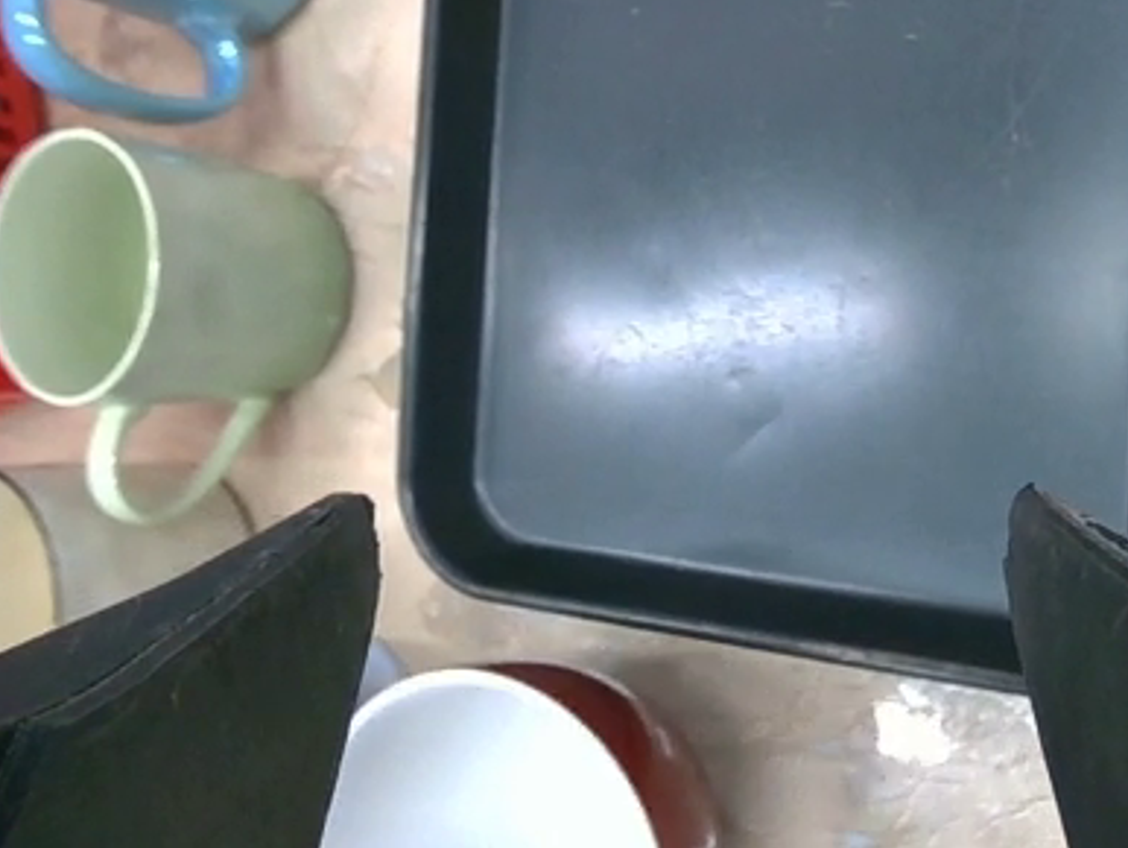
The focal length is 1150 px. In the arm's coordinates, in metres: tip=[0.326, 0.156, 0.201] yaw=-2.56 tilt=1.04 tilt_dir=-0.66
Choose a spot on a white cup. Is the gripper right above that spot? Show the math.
White cup: at (10, 554)
Spot straight below the gripper: (1023, 497)
Offset right in the picture ≈ -0.343 m
Offset up in the picture ≈ -0.023 m
Picture right, in the arm's axes = (cos(yaw), sin(yaw)) = (cos(-2.56), sin(-2.56)) = (-0.836, -0.549)
Picture up, in the arm's axes = (-sin(yaw), cos(yaw)) = (0.549, -0.836)
Move = offset right · picture right + offset up · picture up = -0.343 · (-0.836, -0.549) + (-0.023) · (0.549, -0.836) = (0.274, 0.208) m
New position = tip + move = (0.326, 0.156) + (0.274, 0.208) = (0.600, 0.364) m
Length of the move = √(0.274² + 0.208²) = 0.344 m
Lined up (within 0.02 m)? 0.344 ≥ 0.02, so no
